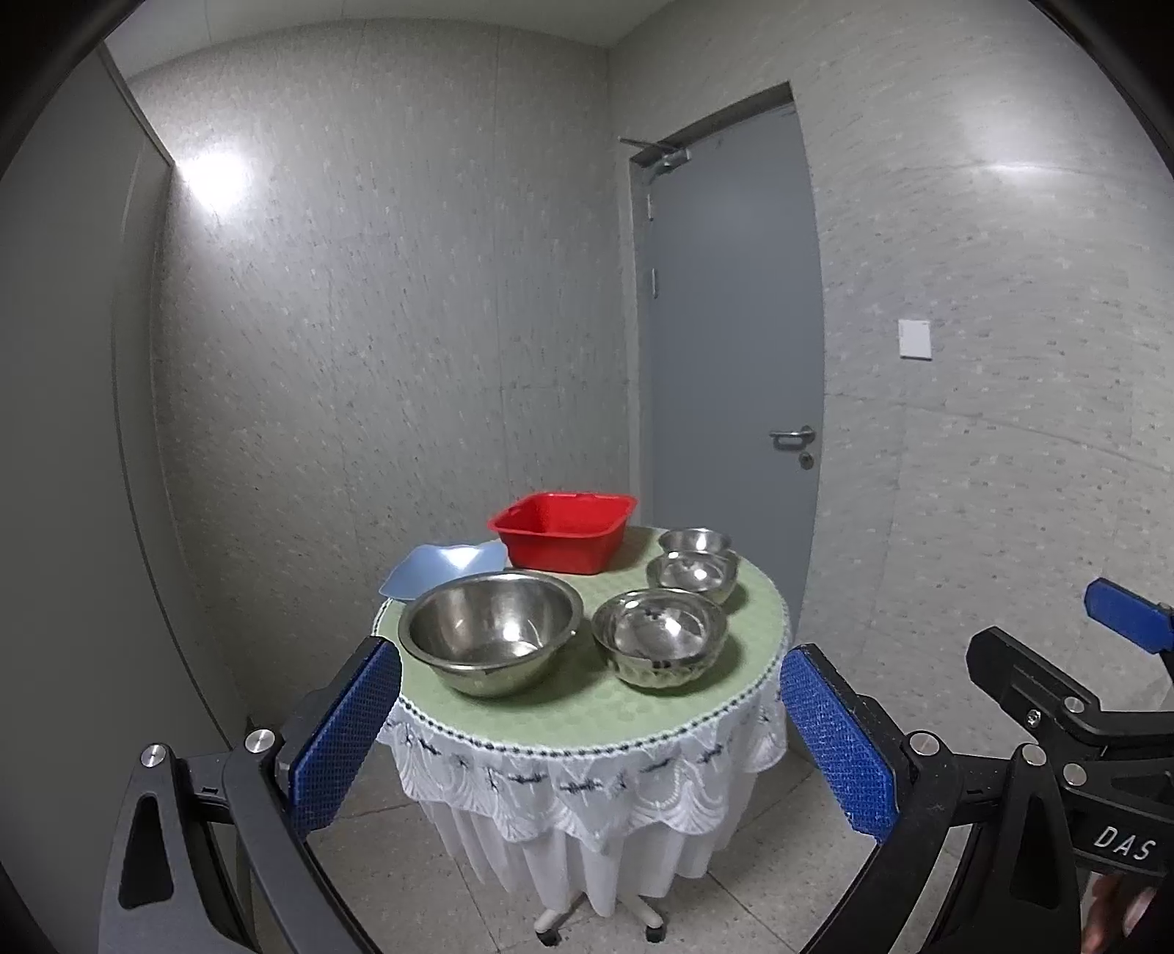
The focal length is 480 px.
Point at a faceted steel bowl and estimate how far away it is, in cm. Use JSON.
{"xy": [660, 639], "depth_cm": 60.6}
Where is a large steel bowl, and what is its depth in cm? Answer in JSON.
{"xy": [491, 633], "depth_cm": 69.1}
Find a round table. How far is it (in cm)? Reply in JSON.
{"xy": [558, 705], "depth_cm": 55.1}
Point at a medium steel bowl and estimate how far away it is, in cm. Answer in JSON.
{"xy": [694, 574], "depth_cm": 73.6}
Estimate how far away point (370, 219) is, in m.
1.293
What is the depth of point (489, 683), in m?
0.540
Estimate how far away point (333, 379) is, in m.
1.389
